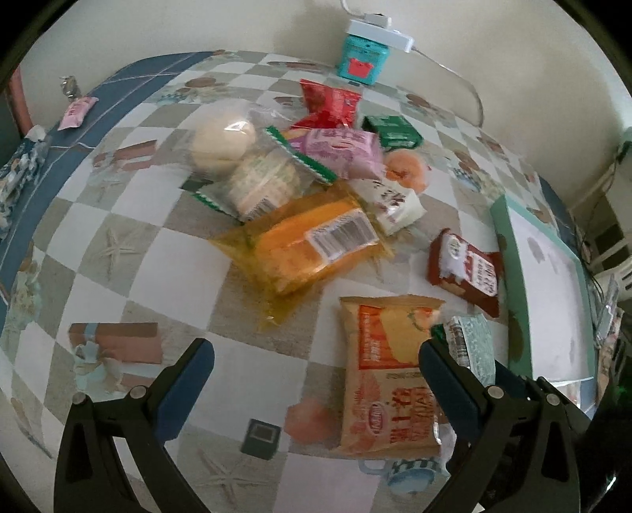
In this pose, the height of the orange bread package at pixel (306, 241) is 1.6 in.
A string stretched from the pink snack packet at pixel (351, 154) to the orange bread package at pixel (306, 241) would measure 3.3 in.
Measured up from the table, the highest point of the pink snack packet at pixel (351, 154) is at 1.9 in.
